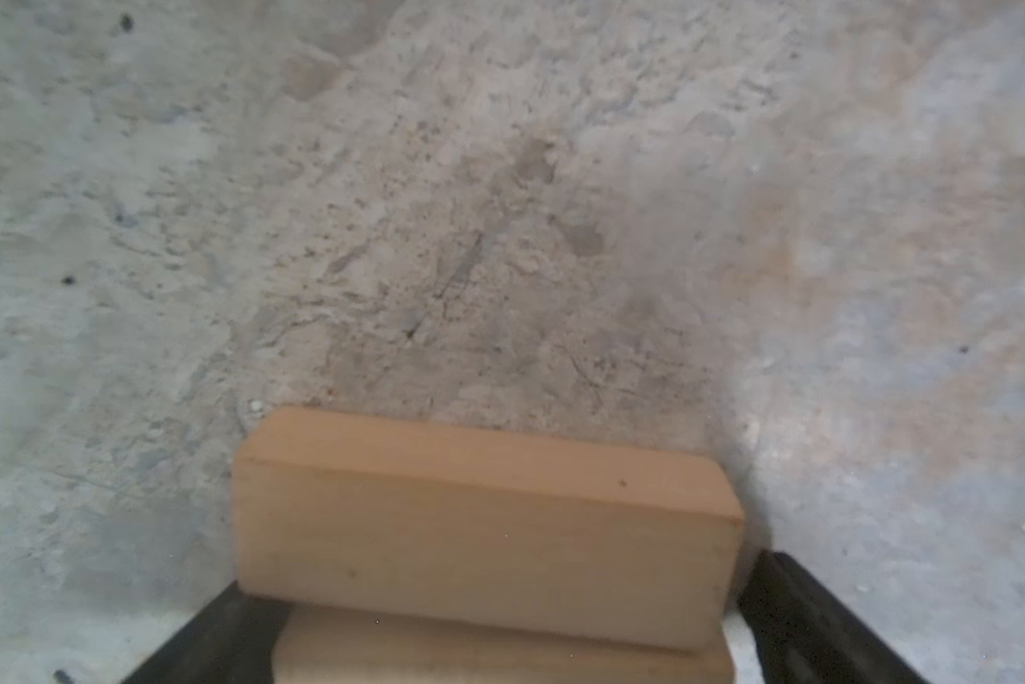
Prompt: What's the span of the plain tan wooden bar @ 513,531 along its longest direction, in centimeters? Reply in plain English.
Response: Looks like 7.4 centimeters.

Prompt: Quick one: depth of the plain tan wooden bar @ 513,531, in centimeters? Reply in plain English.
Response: 7.7 centimeters from the camera.

